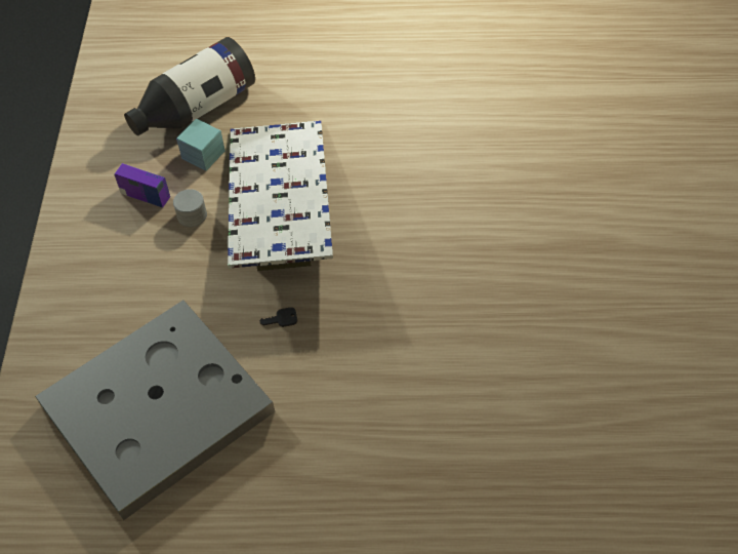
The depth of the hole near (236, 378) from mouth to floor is 0.8 centimetres.
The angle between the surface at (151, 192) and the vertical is 1 degree.
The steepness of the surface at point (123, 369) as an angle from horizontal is 0 degrees.
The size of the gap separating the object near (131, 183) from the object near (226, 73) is 5.1 centimetres.
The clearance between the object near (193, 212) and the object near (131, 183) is 1.9 centimetres.
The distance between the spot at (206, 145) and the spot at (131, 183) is 9.4 centimetres.
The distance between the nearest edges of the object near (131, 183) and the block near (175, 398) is 14.4 centimetres.
